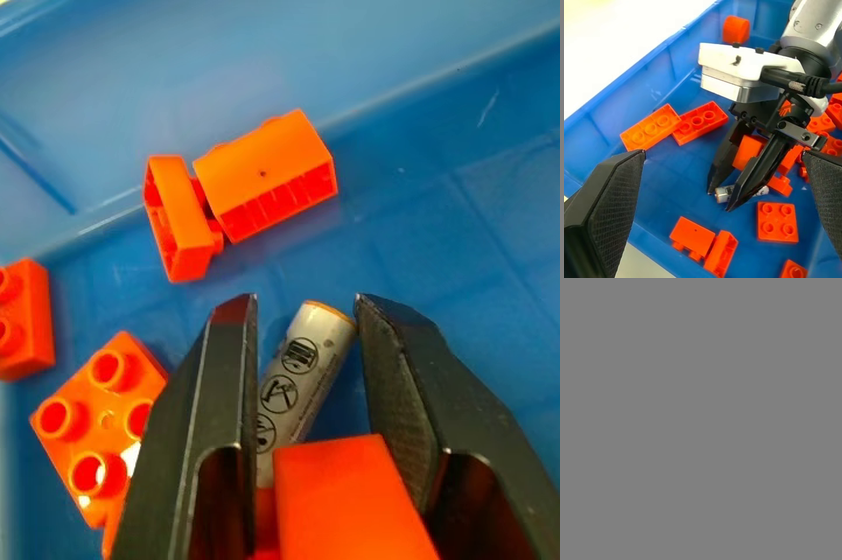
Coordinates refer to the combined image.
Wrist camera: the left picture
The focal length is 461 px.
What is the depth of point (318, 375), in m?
0.096
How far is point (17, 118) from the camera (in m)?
0.107
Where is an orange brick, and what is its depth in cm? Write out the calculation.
Pixel: (348, 496)
Endpoints: (275, 496), (409, 496)
Size in the image = 409 - 275 = 134 px
Physical size ≈ 1.8 cm
Depth = focal length * physical size / size in the image = 461 * 1.8 / 134 = 6.2 cm
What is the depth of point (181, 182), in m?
0.120
